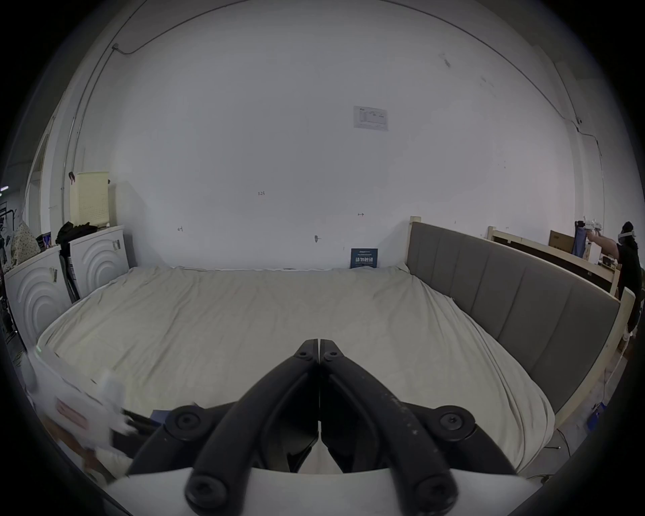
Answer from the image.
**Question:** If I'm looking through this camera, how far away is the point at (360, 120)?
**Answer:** 97.4 centimeters.

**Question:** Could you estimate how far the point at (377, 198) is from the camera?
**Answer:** 111.9 centimeters.

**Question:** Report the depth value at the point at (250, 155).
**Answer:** 100.6 centimeters.

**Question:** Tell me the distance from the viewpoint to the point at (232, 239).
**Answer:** 114.5 centimeters.

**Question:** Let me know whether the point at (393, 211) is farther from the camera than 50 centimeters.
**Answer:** Yes.

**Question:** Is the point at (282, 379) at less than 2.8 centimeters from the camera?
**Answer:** No.

